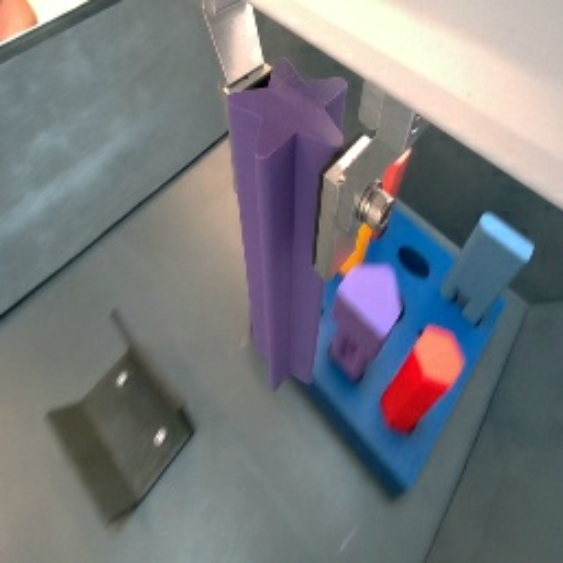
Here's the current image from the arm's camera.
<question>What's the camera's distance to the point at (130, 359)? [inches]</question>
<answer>16.8 inches.</answer>
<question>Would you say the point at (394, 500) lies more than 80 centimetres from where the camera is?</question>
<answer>No.</answer>
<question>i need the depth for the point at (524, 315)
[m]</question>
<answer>0.477 metres.</answer>
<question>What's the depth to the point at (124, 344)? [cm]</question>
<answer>44.6 centimetres.</answer>
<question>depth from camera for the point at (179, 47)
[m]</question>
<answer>0.566 metres.</answer>
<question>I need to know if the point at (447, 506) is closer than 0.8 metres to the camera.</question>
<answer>Yes.</answer>
